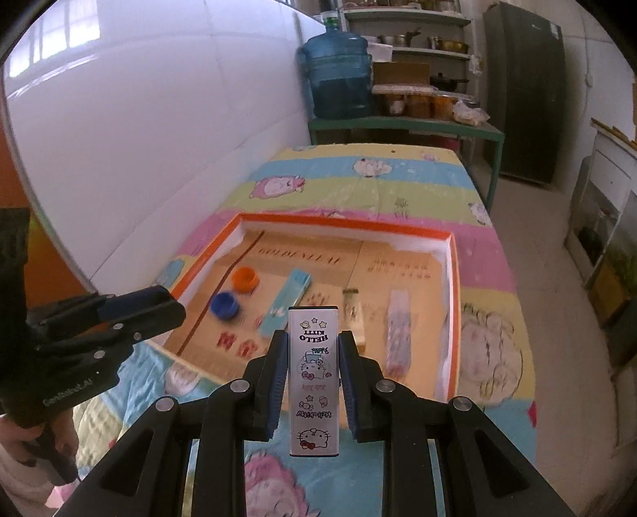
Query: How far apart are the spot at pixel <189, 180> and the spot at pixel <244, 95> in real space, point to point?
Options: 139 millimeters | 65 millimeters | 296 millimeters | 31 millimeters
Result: 296 millimeters
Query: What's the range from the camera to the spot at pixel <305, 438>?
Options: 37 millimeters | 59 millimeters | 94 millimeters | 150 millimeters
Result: 94 millimeters
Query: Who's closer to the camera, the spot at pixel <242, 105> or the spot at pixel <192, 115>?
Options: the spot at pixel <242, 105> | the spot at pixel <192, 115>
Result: the spot at pixel <192, 115>
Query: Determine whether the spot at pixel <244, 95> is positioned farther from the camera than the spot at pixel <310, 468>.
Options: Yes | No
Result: Yes
